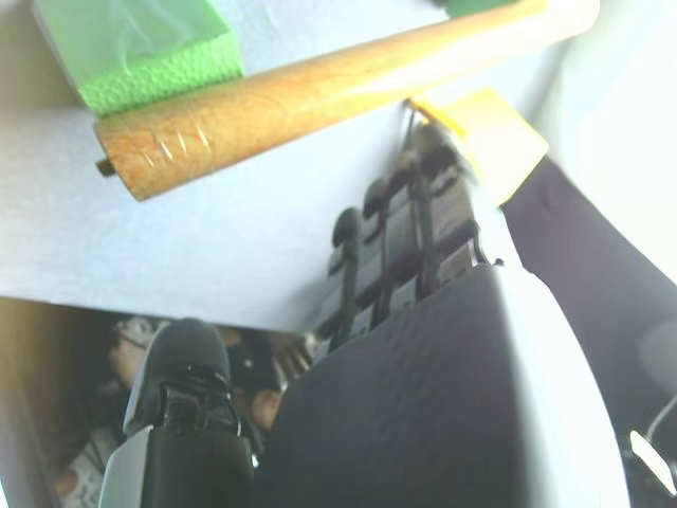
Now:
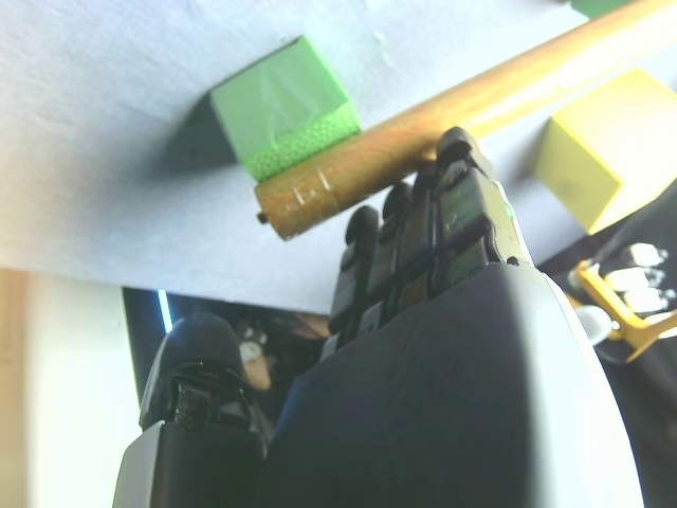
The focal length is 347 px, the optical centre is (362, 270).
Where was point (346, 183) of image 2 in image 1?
[225, 131]
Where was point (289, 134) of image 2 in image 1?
[148, 59]
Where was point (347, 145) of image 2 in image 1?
[226, 87]
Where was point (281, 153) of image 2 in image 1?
[136, 83]
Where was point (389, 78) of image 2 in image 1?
[273, 40]
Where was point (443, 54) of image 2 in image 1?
[330, 28]
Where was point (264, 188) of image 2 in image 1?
[110, 124]
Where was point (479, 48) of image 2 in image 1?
[365, 31]
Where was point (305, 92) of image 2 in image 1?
[172, 14]
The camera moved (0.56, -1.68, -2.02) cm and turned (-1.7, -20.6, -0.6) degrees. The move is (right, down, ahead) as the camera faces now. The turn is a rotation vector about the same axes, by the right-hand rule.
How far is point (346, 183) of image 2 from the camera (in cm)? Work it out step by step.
Match in image 1: (225, 131)
Lens distortion: small
With the camera's turn undone = (225, 131) rotated by (1.7, 20.6, 0.6) degrees = (357, 128)
Shift in y = 128 − 183 = -55 px
Pixels from centre = 128 − 270 = -142 px
Depth = (focal length × move down − pixels from centre × move ahead) ÷ shift = (347 × (-1.68) − (-142) × (-2.02)) ÷ (-55) = (-582.96 − 286.84) ÷ (-55) = -869.8 ÷ (-55) = 15.8 cm
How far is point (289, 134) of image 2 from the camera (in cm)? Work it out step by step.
Match in image 1: (148, 59)
Lens distortion: small
With the camera's turn undone = (148, 59) rotated by (1.7, 20.6, 0.6) degrees = (294, 73)
Shift in y = 73 − 134 = -61 px
Pixels from centre = 73 − 270 = -197 px
Depth = (focal length × move down − pixels from centre × move ahead) ÷ shift = (347 × (-1.68) − (-197) × (-2.02)) ÷ (-61) = (-582.96 − 397.94) ÷ (-61) = -980.9 ÷ (-61) = 16.1 cm
